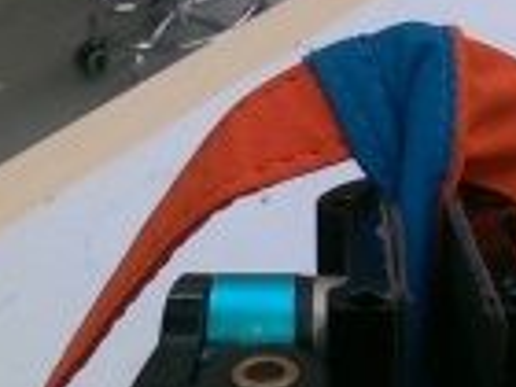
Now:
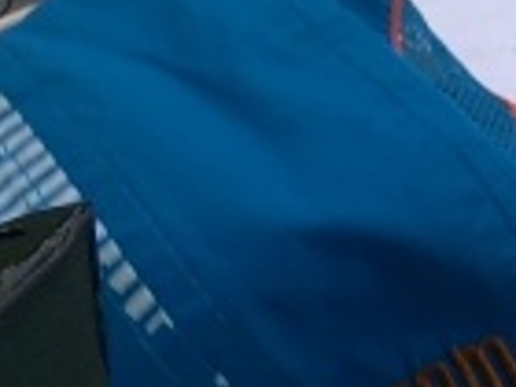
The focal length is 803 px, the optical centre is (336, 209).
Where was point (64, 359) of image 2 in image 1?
on the gripper
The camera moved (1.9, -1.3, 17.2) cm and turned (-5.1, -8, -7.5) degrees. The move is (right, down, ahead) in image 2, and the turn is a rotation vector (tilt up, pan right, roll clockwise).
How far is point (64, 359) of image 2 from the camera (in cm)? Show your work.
Match in image 1: it moves with the camera, so can't triangulate
Estimated depth ~ 8.6 cm
